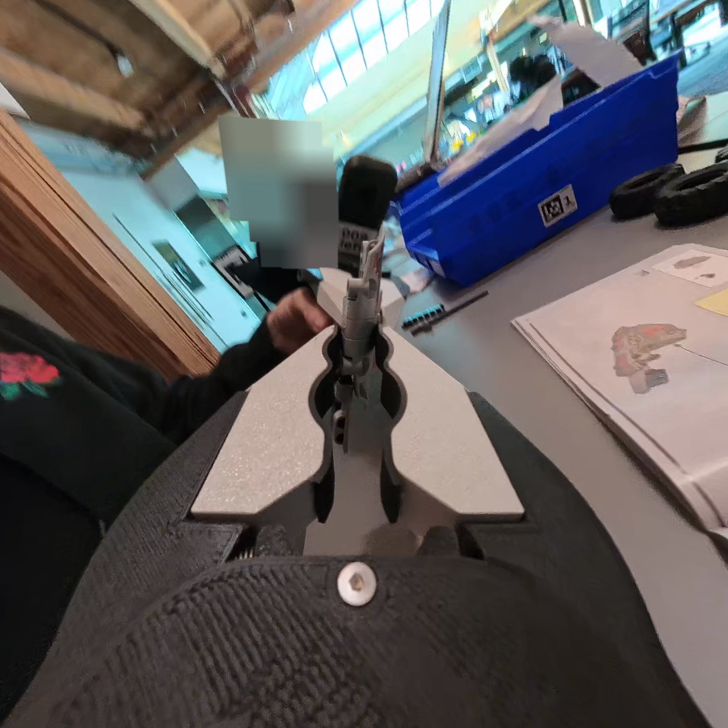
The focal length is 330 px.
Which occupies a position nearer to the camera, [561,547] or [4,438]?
[561,547]

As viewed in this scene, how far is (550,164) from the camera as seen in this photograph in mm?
353

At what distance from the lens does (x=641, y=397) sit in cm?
16.0

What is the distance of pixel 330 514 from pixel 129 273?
0.859m

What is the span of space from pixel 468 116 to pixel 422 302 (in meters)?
5.214

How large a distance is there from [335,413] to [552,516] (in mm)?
108

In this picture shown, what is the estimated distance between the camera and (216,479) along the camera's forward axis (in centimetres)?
6.9

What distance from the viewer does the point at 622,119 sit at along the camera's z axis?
0.340 m

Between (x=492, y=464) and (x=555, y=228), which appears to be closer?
(x=492, y=464)

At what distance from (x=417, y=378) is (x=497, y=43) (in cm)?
674.3

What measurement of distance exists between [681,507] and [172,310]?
0.994m

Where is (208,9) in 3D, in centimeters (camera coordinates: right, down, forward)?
(-162.3, -368.3, 328.0)

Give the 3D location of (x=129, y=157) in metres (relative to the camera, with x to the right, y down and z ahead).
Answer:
(-3.052, -2.681, 4.114)

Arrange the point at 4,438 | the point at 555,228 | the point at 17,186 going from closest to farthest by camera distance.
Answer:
the point at 4,438 < the point at 555,228 < the point at 17,186

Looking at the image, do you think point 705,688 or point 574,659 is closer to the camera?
point 574,659

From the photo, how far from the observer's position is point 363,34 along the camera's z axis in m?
4.652

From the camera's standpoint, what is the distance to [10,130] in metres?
0.679

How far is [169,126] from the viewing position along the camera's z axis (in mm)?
4195

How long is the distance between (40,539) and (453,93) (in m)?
6.386

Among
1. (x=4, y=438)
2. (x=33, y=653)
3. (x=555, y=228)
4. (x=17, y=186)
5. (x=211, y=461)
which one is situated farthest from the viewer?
(x=17, y=186)

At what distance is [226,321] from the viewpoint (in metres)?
4.569

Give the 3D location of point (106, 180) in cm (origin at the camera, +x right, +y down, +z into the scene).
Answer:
(-307.0, -218.0, 377.4)

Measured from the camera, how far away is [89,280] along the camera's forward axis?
0.701 meters
